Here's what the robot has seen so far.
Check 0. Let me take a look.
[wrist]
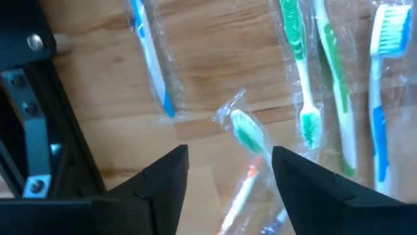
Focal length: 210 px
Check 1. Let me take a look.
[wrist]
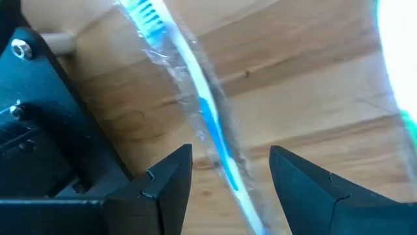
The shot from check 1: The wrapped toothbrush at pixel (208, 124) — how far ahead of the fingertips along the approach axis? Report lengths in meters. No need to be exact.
0.02 m
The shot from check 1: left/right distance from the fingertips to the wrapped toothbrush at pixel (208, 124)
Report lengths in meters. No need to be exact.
Left: 0.01 m
